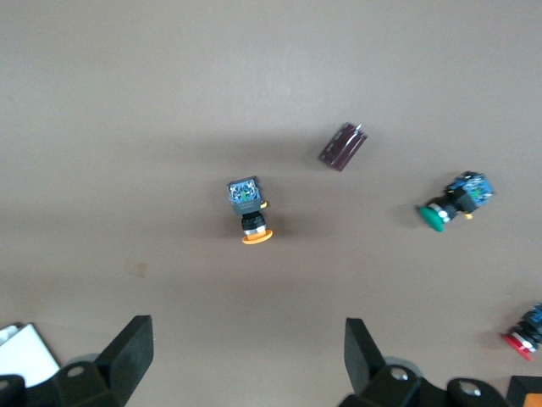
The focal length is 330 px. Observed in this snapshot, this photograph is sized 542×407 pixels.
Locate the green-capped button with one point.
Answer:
[448, 204]

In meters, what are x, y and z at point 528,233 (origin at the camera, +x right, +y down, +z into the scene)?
(0.327, 0.037, 0.417)

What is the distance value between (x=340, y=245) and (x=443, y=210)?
0.131 meters

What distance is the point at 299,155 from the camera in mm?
403

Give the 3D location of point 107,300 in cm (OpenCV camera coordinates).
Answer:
(-23.6, 13.7, 46.6)

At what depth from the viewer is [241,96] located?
387 millimetres

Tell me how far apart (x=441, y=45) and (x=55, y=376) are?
435 mm

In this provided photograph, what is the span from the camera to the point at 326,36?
14.41 inches

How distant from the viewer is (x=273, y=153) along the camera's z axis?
40.3cm

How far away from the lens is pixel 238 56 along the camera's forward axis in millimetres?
375

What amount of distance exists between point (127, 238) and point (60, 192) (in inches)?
4.11

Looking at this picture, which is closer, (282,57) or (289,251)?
(282,57)

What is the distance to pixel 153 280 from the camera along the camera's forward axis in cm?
45.4

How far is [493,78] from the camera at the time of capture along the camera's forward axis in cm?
37.0

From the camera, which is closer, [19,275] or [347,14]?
[347,14]

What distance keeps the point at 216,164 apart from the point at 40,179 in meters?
0.233

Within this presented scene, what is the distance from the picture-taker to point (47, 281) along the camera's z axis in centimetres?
46.2

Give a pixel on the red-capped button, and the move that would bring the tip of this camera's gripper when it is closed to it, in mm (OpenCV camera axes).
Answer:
[525, 327], offset (353, 107, 276)

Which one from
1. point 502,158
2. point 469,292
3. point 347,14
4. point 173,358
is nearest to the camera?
point 347,14
